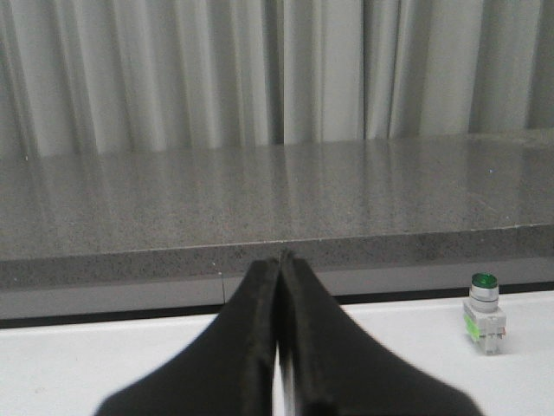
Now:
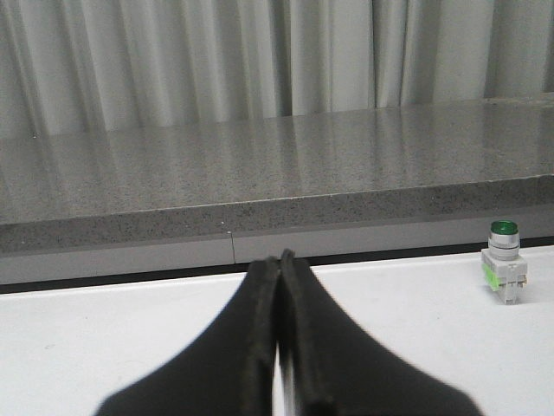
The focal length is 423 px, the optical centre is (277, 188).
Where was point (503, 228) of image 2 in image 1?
[483, 281]
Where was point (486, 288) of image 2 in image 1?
[467, 337]
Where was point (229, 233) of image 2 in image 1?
[220, 274]
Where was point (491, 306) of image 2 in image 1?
[472, 357]
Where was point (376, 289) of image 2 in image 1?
hidden
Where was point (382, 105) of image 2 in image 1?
[371, 136]
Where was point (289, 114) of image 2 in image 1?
[281, 142]
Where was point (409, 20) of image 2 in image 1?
[398, 57]
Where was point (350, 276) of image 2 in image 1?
hidden
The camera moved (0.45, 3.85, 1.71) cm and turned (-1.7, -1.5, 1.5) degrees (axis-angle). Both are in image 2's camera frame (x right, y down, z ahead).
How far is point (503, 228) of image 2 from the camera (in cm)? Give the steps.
Match in image 1: (483, 281)
Lens distortion: small
Without the rotation = (483, 281) rotated by (1.7, 1.5, -1.5) degrees = (498, 263)
Shift in y = 263 - 228 = 35 px
Pixels from centre = 263 - 188 = 75 px
Depth = (focal length * move down - pixels from centre * move ahead) / shift = (423 * 3.85 - 75 * 1.71) / 35 = (1628.55 - 128.25) / 35 = 1500.3 / 35 = 42.9 cm
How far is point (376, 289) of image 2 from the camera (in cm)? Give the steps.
Match in image 1: hidden, so can't triangulate
Depth by eye ≈ 48.9 cm
